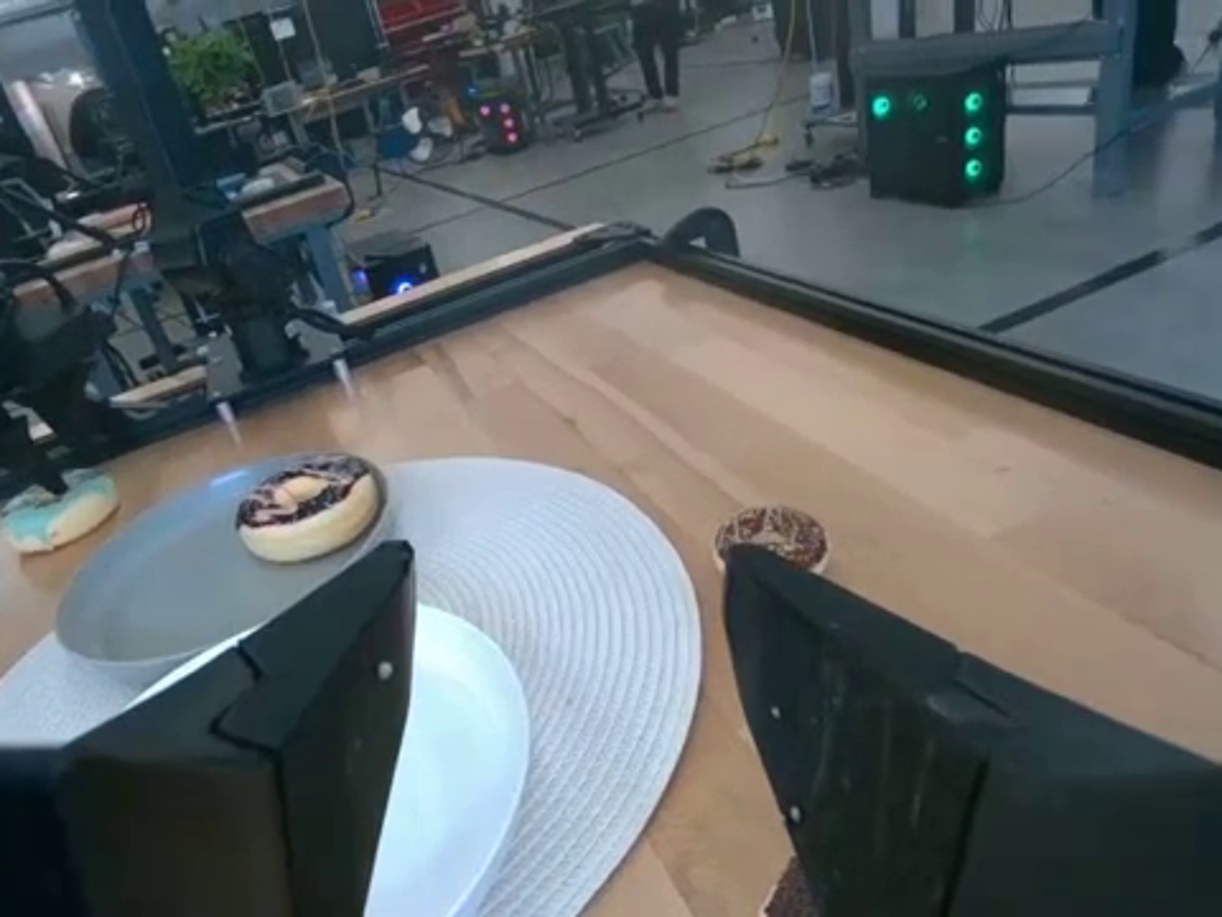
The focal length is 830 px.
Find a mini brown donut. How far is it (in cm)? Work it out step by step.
Location: (782, 531)
Endpoints: (716, 537), (828, 540)
Apparent size = √((828 − 716)² + (540 − 537)²) = 112 px
Physical size ≈ 4.8 cm
Distance = focal length × physical size / apparent size = 830 × 4.8 / 112 = 35.6 cm
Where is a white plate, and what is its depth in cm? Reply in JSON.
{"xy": [464, 747], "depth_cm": 30.9}
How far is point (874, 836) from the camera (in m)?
0.073
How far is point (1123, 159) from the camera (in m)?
2.875
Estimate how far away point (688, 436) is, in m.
0.484
